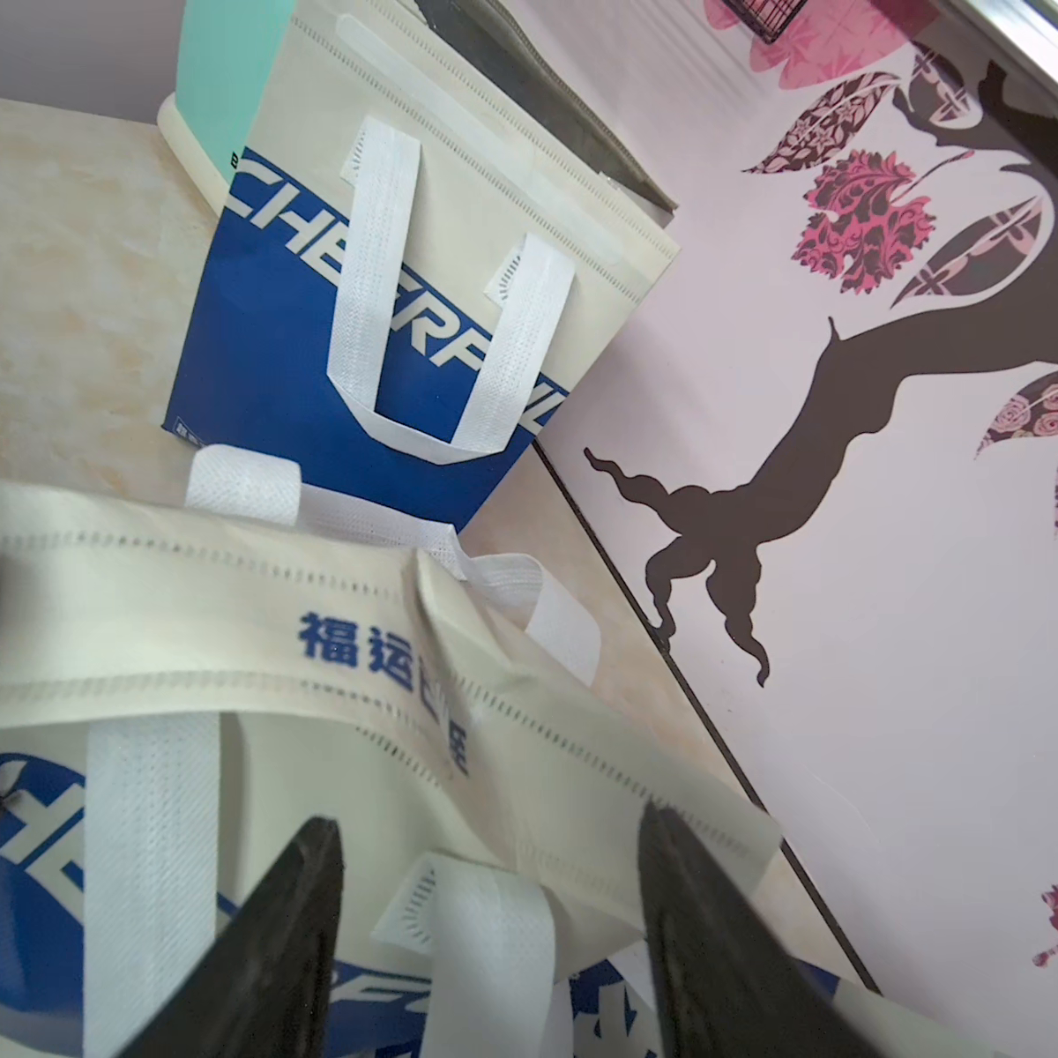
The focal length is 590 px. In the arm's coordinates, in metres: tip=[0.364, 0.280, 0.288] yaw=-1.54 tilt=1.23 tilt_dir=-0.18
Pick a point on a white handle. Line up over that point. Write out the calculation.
White handle: at (390, 152)
Where the gripper would land: (198, 978)
Offset right in the image ≈ -0.041 m, ignoring height (the point only appears right of the landing spot because of the viewpoint)
Offset up in the image ≈ 0.257 m
Image right, in the arm's axes = (cos(yaw), sin(yaw)) = (cos(-1.54), sin(-1.54)) = (0.031, -1.000)
Image up, in the arm's axes = (-sin(yaw), cos(yaw)) = (1.000, 0.031)
Move = offset right × image right + offset up × image up = -0.041 × (0.031, -1.000) + 0.257 × (1.000, 0.031) = (0.256, 0.049) m
New position = tip + move = (0.364, 0.280) + (0.256, 0.049) = (0.620, 0.329) m
Length of the move = √(0.256² + 0.049²) = 0.261 m
Lined up to begin with (within 0.02 m)? 0.261 ≥ 0.02, so no
